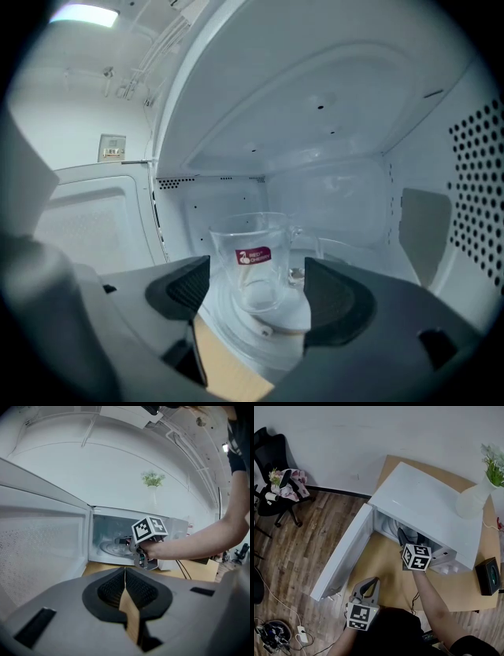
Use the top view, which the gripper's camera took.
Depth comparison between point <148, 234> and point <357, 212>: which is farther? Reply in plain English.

Of point <148, 234> and point <357, 212>, the one with the larger depth is point <357, 212>.

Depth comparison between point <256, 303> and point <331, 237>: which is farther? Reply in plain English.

Of point <256, 303> and point <331, 237>, the one with the larger depth is point <331, 237>.

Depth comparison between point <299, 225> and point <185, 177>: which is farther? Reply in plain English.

Of point <299, 225> and point <185, 177>, the one with the larger depth is point <299, 225>.

